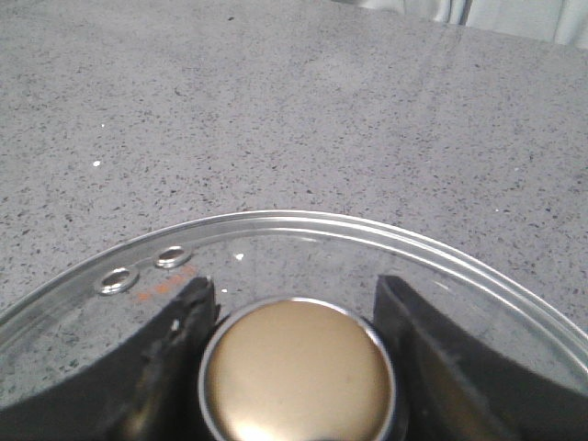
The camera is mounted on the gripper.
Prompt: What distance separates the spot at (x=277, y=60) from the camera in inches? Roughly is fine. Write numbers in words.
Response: fifteen inches

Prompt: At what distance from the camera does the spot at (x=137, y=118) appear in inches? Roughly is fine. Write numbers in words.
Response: thirteen inches

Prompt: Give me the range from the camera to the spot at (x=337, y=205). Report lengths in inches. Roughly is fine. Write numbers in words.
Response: ten inches

